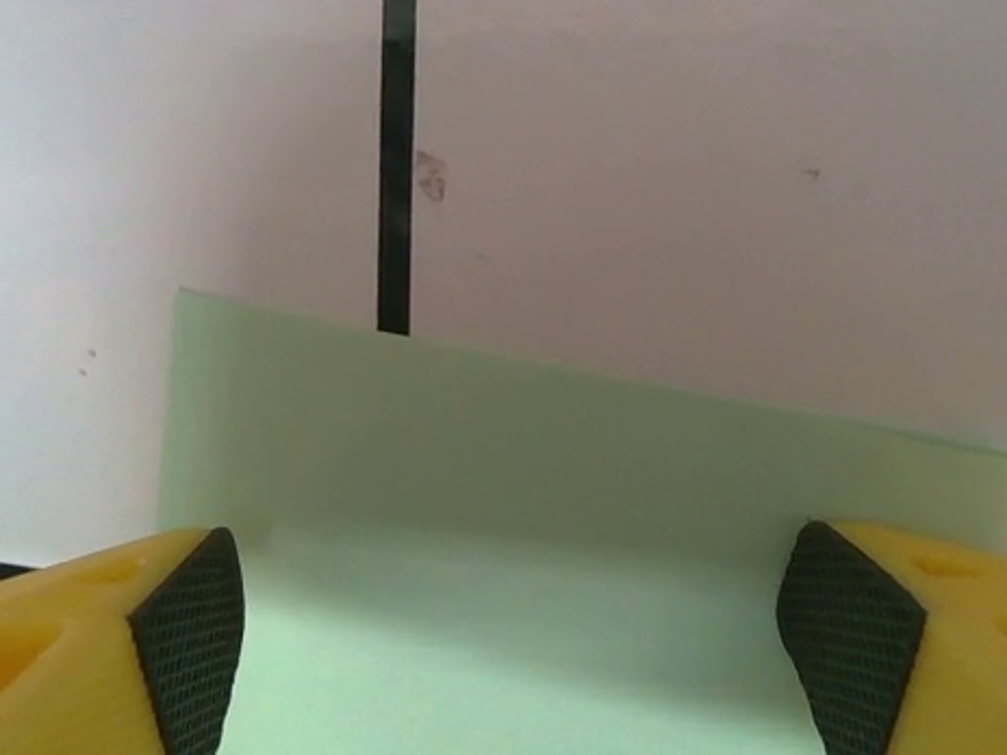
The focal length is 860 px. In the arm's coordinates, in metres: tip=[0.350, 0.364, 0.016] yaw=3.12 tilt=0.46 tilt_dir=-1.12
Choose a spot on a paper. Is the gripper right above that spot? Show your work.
Paper: pixel (550, 469)
Where the gripper would land: (532, 548)
Gap right in the picture ≈ 0.002 m
Gap up in the picture ≈ 0.010 m
Picture right, in the arm's axes = (cos(yaw), sin(yaw)) = (cos(3.12), sin(3.12)) = (-1.000, 0.022)
Picture up, in the arm's axes = (-sin(yaw), cos(yaw)) = (-0.022, -1.000)
Move = gap right × picture right + gap up × picture up = 0.002 × (-1.000, 0.022) + 0.010 × (-0.022, -1.000) = (-0.002, -0.010) m
New position = tip + move = (0.350, 0.364) + (-0.002, -0.010) = (0.348, 0.354) m
Distance to move = √((-0.002)² + (-0.010)²) = 0.010 m
Lined up (within 0.02 m)? 0.010 < 0.02, so yes
